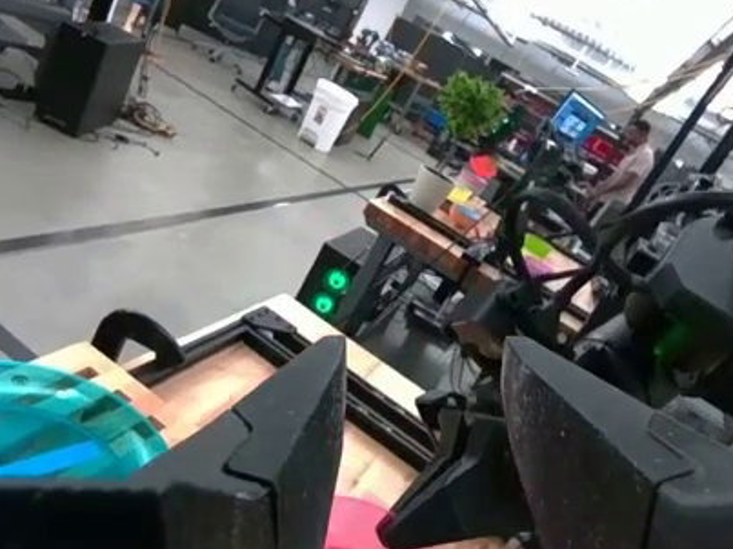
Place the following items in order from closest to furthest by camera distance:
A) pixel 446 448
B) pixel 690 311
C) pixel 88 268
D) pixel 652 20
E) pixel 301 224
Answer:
pixel 690 311 < pixel 446 448 < pixel 88 268 < pixel 301 224 < pixel 652 20

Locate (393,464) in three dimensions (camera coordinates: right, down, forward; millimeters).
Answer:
(33, 230, 717)

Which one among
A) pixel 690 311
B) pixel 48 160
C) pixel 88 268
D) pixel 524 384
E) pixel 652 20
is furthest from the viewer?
pixel 652 20

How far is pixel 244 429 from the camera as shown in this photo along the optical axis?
2.71 inches

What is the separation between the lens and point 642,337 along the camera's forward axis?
316mm

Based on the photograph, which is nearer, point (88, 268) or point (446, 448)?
point (446, 448)

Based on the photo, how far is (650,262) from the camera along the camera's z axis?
336mm

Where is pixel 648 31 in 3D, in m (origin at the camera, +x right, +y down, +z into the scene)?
(2.340, -2.014, 4.760)

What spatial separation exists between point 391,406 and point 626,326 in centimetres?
49.9

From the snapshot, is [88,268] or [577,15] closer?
[88,268]

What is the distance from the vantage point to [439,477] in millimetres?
303

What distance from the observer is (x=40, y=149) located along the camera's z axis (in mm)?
2988

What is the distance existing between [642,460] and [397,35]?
5822mm

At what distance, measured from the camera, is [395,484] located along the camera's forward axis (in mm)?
685

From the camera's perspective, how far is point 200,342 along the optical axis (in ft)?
2.365

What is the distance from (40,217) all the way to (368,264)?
145.1 centimetres

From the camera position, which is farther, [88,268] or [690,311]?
[88,268]

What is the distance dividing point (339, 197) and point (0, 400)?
4.504m

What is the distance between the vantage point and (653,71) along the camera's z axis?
4.818 m

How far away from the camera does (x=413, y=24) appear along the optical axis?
5.359 metres

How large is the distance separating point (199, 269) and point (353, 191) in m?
2.483

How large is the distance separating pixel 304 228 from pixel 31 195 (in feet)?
5.327

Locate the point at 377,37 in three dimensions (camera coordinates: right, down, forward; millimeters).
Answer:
(104, -2211, 5426)
